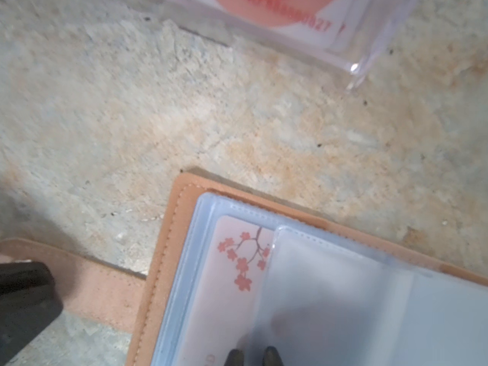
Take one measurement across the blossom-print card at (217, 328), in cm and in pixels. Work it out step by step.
Actual size ≈ 2.4 cm
Edge pixels: (187, 319), (246, 337)
Size in the image = √((246 − 187)² + (337 − 319)²) = 62 px
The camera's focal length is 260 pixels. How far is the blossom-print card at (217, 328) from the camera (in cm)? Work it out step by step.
Distance from the camera = focal length × actual size / size in the image = 260 × 2.4 / 62 = 10.1 cm
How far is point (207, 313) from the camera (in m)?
0.097
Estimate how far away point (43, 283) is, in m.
0.094
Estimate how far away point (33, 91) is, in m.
0.094
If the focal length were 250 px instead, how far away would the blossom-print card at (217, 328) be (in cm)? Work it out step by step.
Distance from the camera = focal length × actual size / size in the image = 250 × 2.4 / 62 = 9.7 cm
